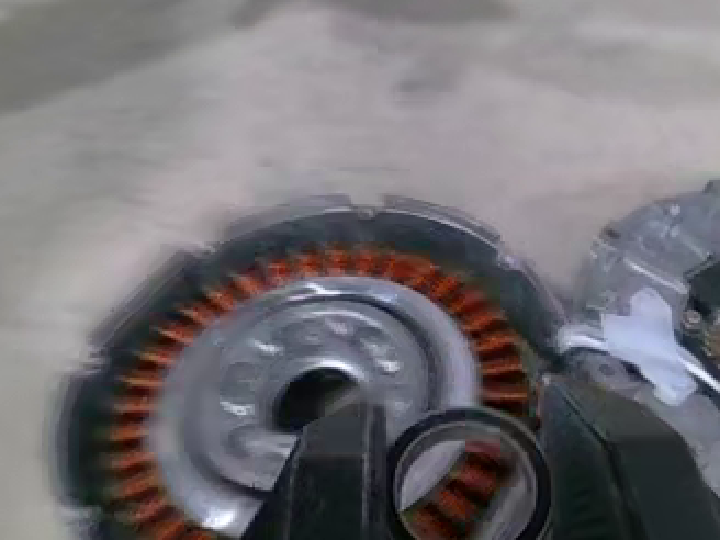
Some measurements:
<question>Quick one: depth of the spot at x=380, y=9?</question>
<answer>About 26.4 cm.</answer>
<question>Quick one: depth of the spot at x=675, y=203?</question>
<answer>About 16.5 cm.</answer>
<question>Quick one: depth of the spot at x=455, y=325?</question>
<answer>About 15.2 cm.</answer>
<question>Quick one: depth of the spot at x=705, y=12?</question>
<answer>About 23.5 cm.</answer>
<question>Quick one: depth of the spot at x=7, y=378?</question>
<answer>About 18.9 cm.</answer>
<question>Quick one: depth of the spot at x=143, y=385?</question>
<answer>About 16.0 cm.</answer>
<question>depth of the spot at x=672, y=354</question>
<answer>Looks like 14.0 cm.</answer>
